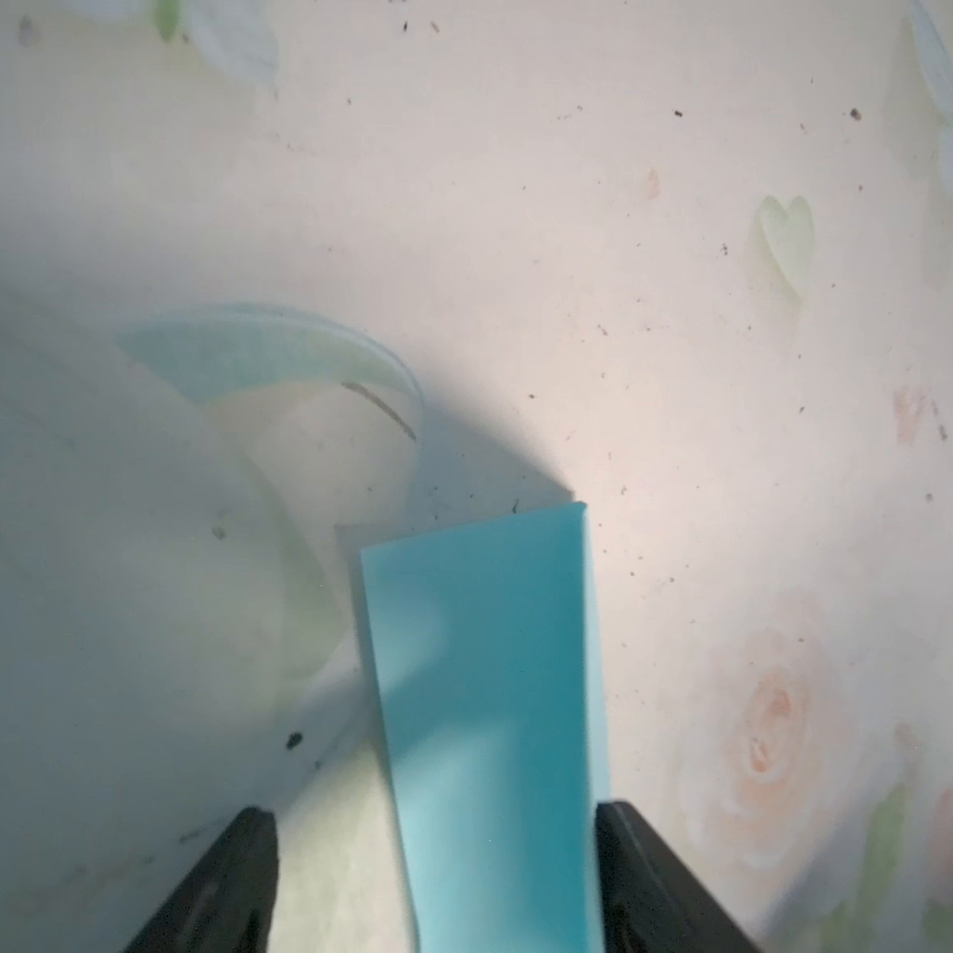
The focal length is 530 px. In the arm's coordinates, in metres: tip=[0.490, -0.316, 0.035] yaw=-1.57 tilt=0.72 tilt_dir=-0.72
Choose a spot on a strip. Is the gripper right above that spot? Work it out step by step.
Strip: pixel (489, 701)
Going straight down, the gripper lands at: (389, 771)
Gap right in the picture ≈ 0.025 m
Gap up in the picture ≈ 0.010 m
Picture right, in the arm's axes = (cos(yaw), sin(yaw)) = (cos(-1.57), sin(-1.57)) = (0.001, -1.000)
Picture up, in the arm's axes = (-sin(yaw), cos(yaw)) = (1.000, 0.001)
Move = gap right × picture right + gap up × picture up = 0.025 × (0.001, -1.000) + 0.010 × (1.000, 0.001) = (0.010, -0.025) m
Goal = tip + move = (0.490, -0.316) + (0.010, -0.025) = (0.500, -0.341) m
Length of the move = √(0.010² + (-0.025)²) = 0.027 m
Lined up (within 0.02 m)? 0.027 ≥ 0.02, so no
